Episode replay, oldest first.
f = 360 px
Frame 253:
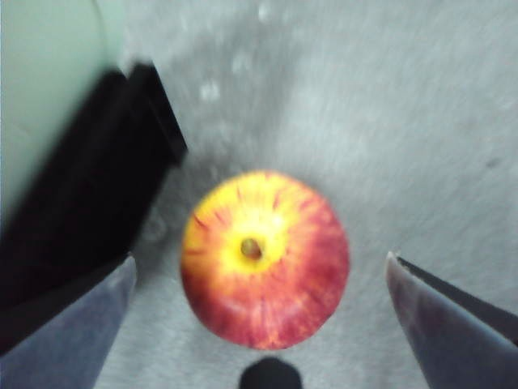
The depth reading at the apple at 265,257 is 0.136 m.
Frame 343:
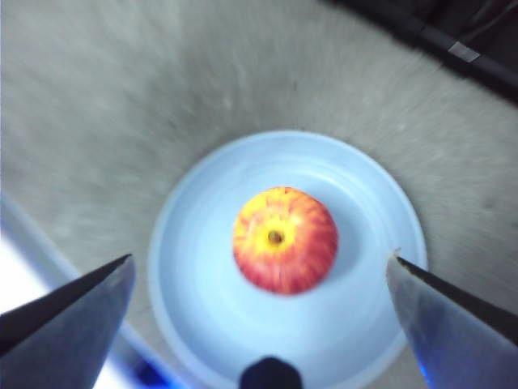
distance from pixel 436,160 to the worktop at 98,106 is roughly 0.327 m
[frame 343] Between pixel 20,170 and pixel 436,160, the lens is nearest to pixel 436,160.
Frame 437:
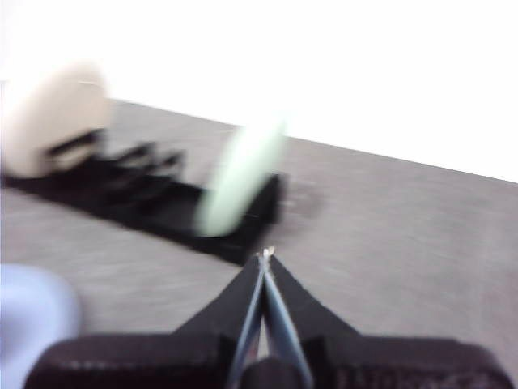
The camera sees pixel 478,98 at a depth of 0.653 m.
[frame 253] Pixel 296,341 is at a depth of 0.129 m.
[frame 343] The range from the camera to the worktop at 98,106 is 0.376 m.
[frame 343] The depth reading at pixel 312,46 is 0.360 m.
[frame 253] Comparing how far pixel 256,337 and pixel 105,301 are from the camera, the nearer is pixel 105,301.
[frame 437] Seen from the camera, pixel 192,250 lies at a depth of 0.454 m.
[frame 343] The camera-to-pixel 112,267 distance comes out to 0.098 m.
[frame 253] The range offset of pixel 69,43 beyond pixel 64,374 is 0.033 m.
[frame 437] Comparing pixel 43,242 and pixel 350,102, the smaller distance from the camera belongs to pixel 43,242.
